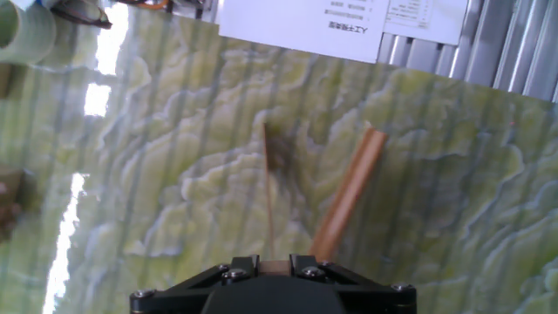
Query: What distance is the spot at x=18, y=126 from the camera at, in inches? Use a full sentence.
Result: Along the camera's viewing axis, the spot at x=18, y=126 is 21.5 inches out.
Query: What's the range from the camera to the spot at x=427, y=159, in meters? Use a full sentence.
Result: The distance from the camera to the spot at x=427, y=159 is 0.529 meters.
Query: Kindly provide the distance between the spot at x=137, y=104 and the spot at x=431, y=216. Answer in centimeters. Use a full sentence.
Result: distance from the spot at x=137, y=104 to the spot at x=431, y=216 is roughly 42.7 centimeters
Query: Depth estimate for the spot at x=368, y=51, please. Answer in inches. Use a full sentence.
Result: The spot at x=368, y=51 has a depth from the camera of 20.5 inches.
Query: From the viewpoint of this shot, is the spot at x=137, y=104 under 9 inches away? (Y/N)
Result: N
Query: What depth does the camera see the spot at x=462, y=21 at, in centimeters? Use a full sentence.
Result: Measured from the camera, the spot at x=462, y=21 is 51.3 centimeters away.
